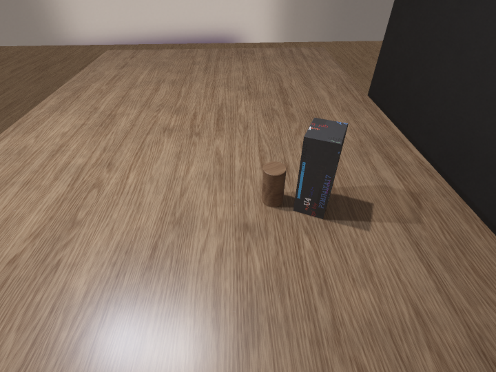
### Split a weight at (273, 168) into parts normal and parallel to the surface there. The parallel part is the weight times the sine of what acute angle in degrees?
0

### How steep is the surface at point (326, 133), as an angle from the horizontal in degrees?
0

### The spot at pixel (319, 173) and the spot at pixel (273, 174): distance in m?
0.059

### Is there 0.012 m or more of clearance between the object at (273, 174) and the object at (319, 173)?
Yes

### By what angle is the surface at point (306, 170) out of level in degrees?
90

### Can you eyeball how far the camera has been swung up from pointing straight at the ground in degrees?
50

